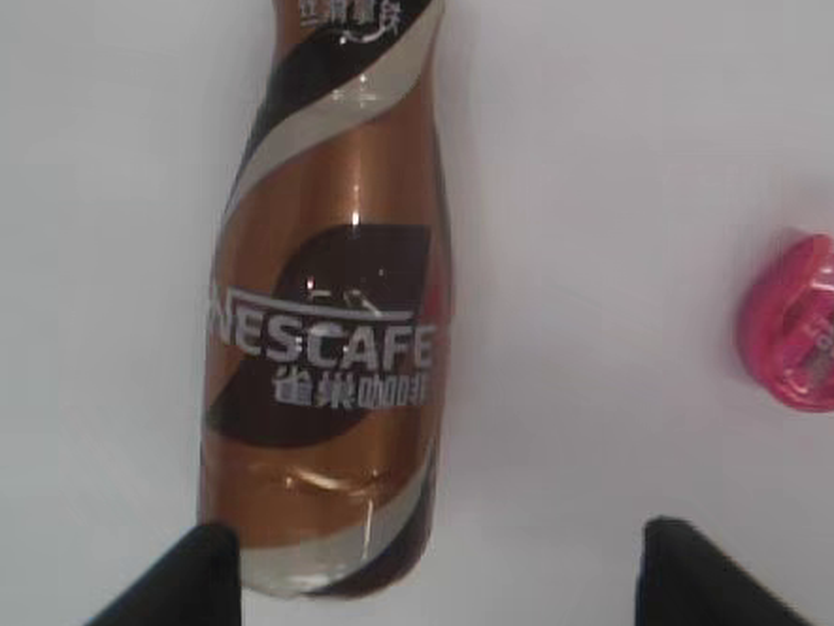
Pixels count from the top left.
* **distance from fingertips to the pink pencil sharpener (inches):** 5.9
* **distance, fingertips to the coffee bottle (inches):** 3.3
